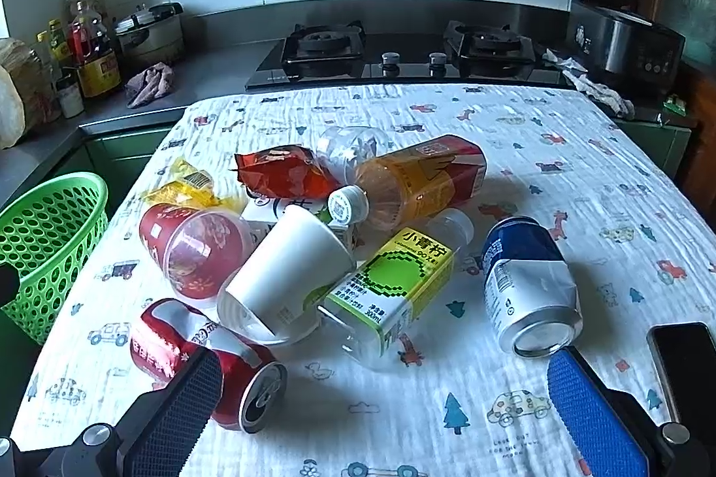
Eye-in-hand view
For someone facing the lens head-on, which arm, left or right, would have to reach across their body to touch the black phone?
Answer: Right.
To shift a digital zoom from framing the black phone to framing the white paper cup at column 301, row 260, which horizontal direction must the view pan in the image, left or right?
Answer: Left.
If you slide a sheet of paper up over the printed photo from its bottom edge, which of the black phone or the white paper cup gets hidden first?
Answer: The black phone.
